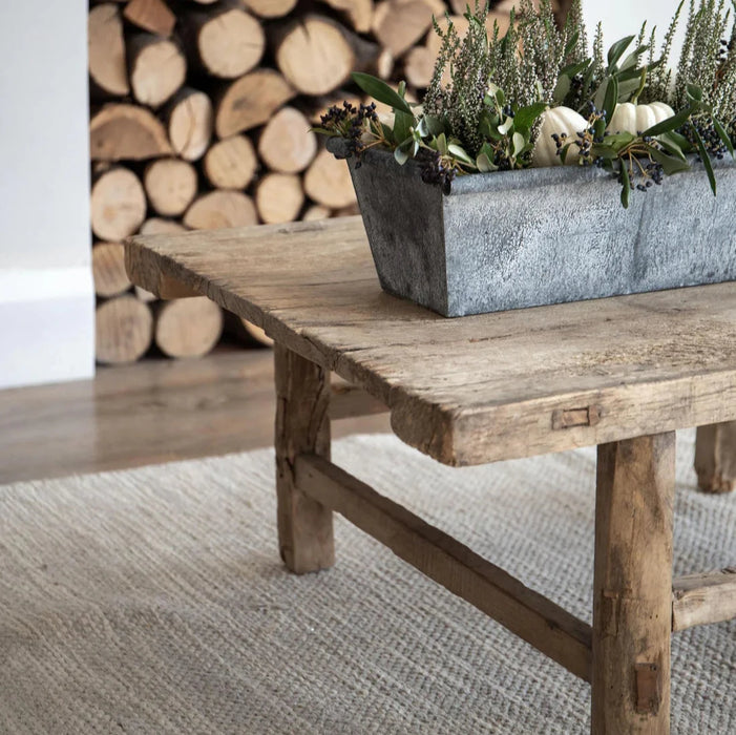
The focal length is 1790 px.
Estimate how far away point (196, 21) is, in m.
3.325
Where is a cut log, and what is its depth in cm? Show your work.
Position in the image: (127, 134)
Endpoints: (89, 130), (167, 139)
Size in pixels = √((167 − 89)² + (139 − 130)²) = 79 px
Physical size ≈ 14.6 cm
Distance = focal length × physical size ÷ size in pixels = 1790 × 14.6 ÷ 79 = 330.8 cm
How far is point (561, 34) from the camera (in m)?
1.956
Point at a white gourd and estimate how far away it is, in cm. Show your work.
Position in the image: (638, 117)
Endpoints: (608, 124), (672, 109)
Size in pixels = √((672 − 608)² + (124 − 109)²) = 66 px
Physical size ≈ 6.9 cm
Distance = focal length × physical size ÷ size in pixels = 1790 × 6.9 ÷ 66 = 187.1 cm
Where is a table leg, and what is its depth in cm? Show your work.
Position in the image: (633, 587)
Endpoints: (629, 732), (637, 438)
Size in pixels = √((637 − 629)² + (732 − 438)²) = 294 px
Physical size ≈ 29.4 cm
Distance = focal length × physical size ÷ size in pixels = 1790 × 29.4 ÷ 294 = 179.0 cm
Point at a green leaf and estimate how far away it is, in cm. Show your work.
Position in the image: (705, 159)
Endpoints: (693, 125), (715, 194)
Size in pixels = √((715 − 693)² + (194 − 125)²) = 72 px
Physical size ≈ 7.6 cm
Distance = focal length × physical size ÷ size in pixels = 1790 × 7.6 ÷ 72 = 188.9 cm
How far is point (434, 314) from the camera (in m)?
1.879
